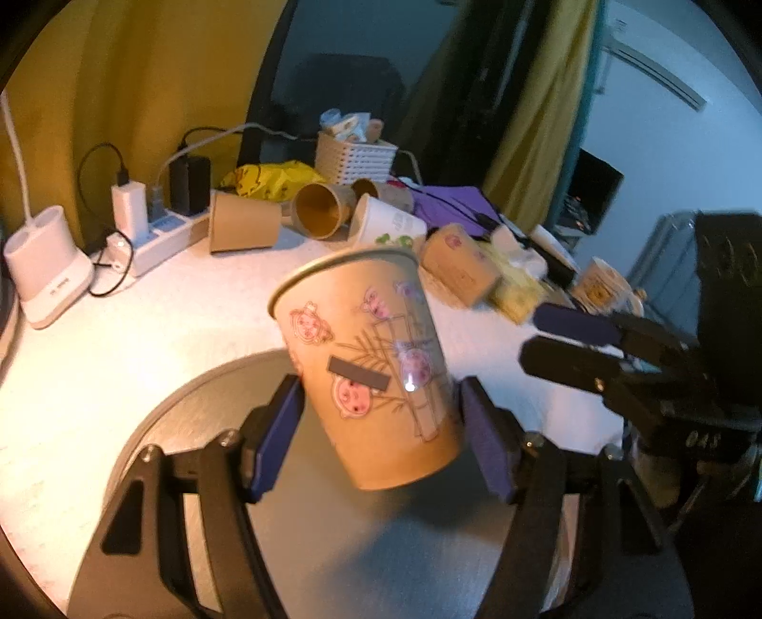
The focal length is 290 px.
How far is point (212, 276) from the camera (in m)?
0.255
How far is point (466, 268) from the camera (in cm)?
30.1
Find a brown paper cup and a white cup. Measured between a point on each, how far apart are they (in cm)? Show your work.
Brown paper cup: at (451, 254), depth ≈ 30.7 cm
White cup: at (376, 222), depth ≈ 31.7 cm
Difference across the image ≈ 8.9 cm
Depth difference = 31.7 - 30.7 = 1.0 cm
Straight-line distance = sqrt(difference across the image^2 + depth difference^2) = sqrt(8.9^2 + 1.0^2) = 9.0 cm
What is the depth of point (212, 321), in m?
0.216
